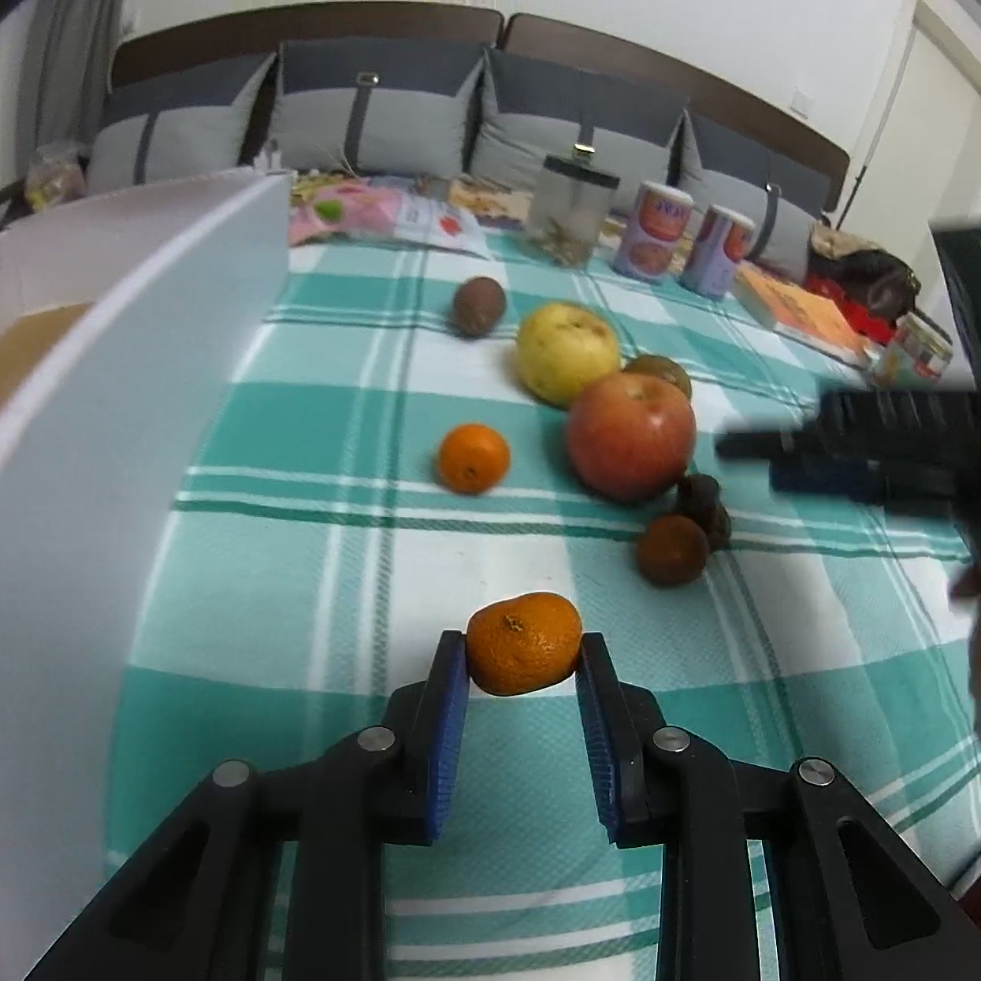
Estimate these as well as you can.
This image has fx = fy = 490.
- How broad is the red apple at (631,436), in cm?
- 6.5 cm
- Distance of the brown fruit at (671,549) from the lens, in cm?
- 20.4 cm
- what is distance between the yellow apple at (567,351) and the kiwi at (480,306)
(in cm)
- 8.8 cm
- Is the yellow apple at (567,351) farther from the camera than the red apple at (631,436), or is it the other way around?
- the yellow apple
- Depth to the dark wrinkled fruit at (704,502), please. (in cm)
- 22.3 cm
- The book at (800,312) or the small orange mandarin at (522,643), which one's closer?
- the small orange mandarin
